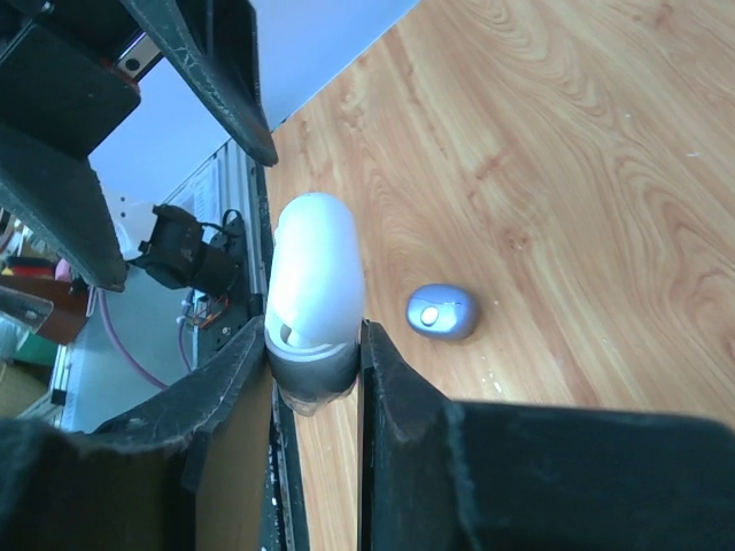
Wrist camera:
What's the distance to the spot at pixel (281, 105) from the camera position?
A. 821 mm B. 401 mm C. 574 mm D. 1174 mm
-> A
The spot at pixel (551, 200) — depth?
A. 426 mm B. 109 mm C. 216 mm
-> A
the depth at the spot at pixel (423, 171)?
A. 159 mm B. 533 mm C. 291 mm
-> B
How far off is the spot at pixel (619, 297) from whoever took this picture?
A. 201 mm B. 364 mm
-> B
In terms of distance from the camera, does the spot at pixel (47, 366) exceed the spot at pixel (32, 264)?
A. No B. Yes
-> B
How much is the distance from the spot at pixel (423, 171) to the spot at pixel (485, 417)?
A. 1114 mm B. 515 mm
-> B
